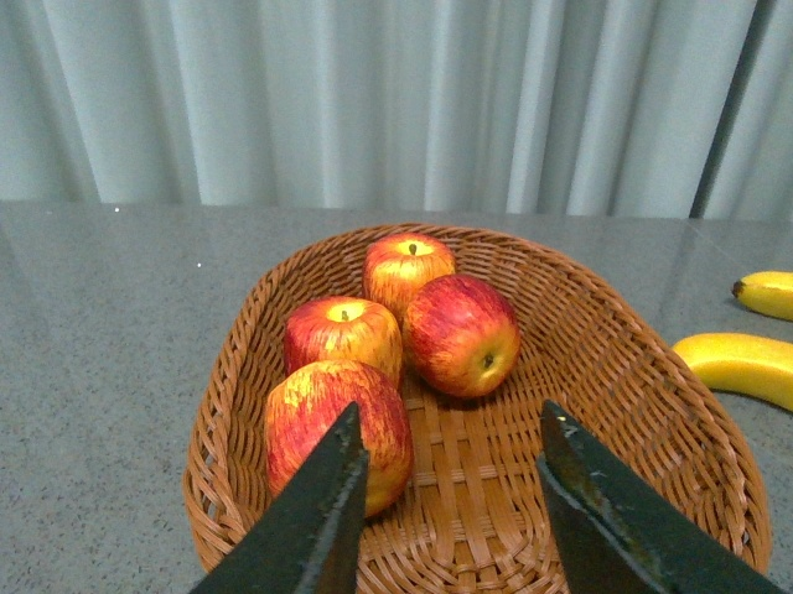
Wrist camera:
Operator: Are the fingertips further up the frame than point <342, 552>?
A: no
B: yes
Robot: B
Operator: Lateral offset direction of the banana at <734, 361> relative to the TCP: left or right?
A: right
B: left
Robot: A
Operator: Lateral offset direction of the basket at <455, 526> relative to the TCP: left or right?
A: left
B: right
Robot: B
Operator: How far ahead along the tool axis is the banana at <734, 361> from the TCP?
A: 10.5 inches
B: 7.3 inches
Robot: B
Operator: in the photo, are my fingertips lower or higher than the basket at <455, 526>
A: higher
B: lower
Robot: A
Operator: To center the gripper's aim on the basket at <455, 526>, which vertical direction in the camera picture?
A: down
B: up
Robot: A
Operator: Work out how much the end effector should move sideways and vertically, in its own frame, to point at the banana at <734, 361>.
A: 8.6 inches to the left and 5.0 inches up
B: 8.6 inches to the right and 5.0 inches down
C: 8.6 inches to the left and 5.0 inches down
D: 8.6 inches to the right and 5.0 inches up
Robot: B
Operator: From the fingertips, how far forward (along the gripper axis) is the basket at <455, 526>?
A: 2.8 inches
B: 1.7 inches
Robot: A
